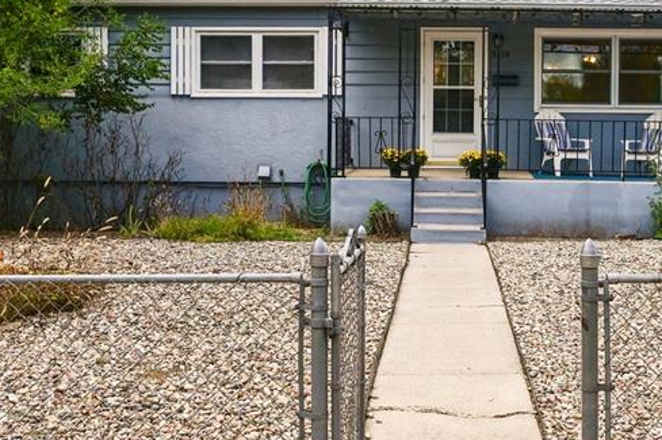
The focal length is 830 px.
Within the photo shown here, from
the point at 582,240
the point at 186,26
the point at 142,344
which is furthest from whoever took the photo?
the point at 186,26

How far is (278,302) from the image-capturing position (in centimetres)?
717

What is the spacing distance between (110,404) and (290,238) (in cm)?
624

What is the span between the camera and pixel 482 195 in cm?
1105

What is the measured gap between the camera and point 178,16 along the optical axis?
13244 mm

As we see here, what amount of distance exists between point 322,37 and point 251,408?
9123mm

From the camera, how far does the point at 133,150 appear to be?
13.5 metres

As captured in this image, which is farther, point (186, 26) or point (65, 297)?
point (186, 26)

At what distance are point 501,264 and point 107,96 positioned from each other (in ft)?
21.2

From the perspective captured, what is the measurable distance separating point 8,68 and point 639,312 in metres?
7.95

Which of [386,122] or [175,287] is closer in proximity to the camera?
[175,287]

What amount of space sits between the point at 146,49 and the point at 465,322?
7659 mm

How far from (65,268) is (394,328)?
122 inches

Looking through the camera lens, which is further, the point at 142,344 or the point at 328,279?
the point at 142,344

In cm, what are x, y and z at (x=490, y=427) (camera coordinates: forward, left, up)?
(441, -84, -108)

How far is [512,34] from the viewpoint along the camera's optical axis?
1295 centimetres

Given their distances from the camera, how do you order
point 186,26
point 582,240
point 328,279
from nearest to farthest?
point 328,279, point 582,240, point 186,26

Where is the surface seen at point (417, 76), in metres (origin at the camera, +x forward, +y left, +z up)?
(13.24, -1.40, 2.32)

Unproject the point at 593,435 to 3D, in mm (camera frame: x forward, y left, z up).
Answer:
(3048, -967, -789)

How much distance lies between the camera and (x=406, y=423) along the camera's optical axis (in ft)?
14.8

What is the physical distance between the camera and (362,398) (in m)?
3.87

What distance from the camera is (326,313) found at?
310 cm

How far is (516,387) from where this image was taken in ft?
16.6
